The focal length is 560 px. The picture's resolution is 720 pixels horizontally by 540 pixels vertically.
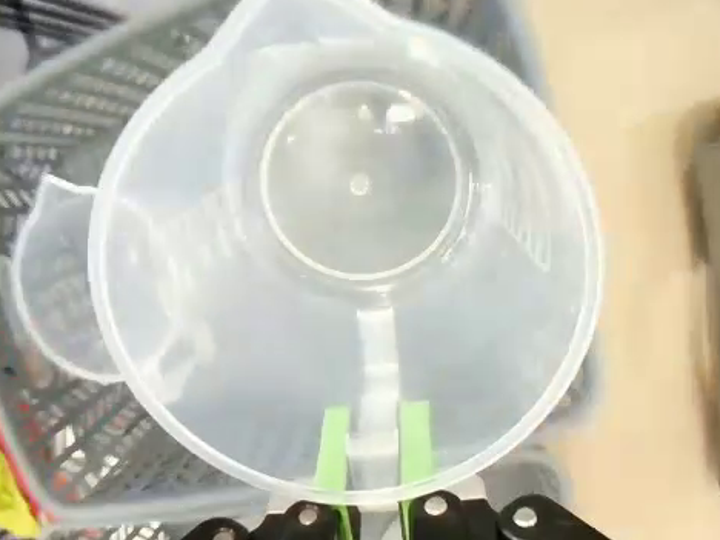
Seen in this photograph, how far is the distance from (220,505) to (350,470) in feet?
0.54

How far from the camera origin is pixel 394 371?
0.16 m

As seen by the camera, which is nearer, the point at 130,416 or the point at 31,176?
the point at 31,176

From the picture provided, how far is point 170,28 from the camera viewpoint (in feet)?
0.71

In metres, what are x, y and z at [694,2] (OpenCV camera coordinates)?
(0.222, -0.177, 0.292)

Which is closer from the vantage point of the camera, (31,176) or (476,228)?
(476,228)

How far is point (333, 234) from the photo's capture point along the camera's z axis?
0.20 metres

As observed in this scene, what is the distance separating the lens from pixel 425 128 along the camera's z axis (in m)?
0.18

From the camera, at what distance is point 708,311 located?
0.33 m

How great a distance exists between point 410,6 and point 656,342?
264mm

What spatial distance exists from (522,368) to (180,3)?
190 mm

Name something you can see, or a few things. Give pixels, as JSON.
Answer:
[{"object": "beaker", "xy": [356, 220]}]

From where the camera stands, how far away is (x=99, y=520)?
0.26 metres

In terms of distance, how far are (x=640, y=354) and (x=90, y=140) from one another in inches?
15.81

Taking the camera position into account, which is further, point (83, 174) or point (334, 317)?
point (83, 174)

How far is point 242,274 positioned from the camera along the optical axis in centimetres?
16.9

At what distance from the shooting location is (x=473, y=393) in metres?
0.13

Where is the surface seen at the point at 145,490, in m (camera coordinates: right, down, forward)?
(-0.115, 0.119, 0.270)
